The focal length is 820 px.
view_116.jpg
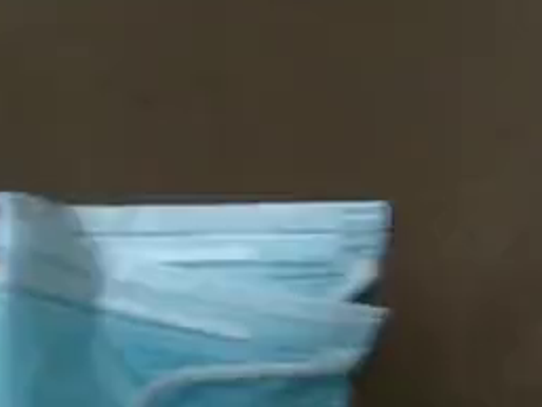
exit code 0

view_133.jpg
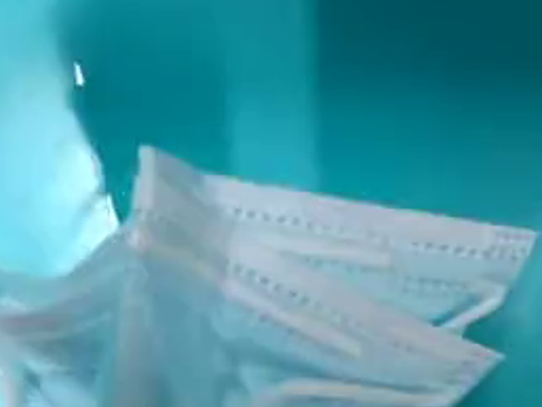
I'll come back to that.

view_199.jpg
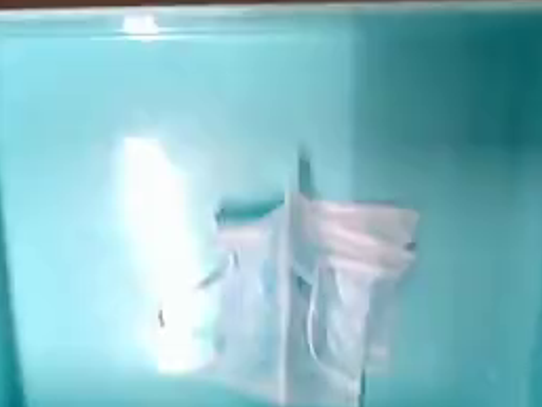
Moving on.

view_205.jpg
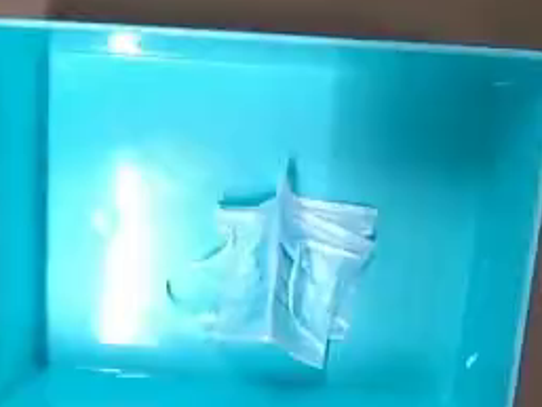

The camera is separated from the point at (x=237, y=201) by 56.4 cm.
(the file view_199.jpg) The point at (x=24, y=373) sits 47.0 cm from the camera.
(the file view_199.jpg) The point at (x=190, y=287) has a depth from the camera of 45.3 cm.
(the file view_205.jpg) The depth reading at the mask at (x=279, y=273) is 56.5 cm.
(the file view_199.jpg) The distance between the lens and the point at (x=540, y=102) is 42.6 cm.
